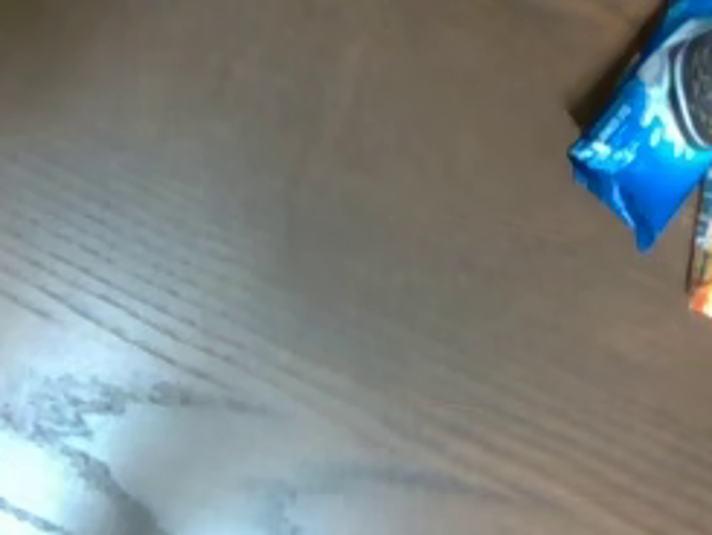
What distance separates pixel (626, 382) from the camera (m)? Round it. 0.39 m
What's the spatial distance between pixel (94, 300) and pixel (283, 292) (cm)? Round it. 7 cm
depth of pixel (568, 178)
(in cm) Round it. 37 cm
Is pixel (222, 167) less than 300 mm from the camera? no
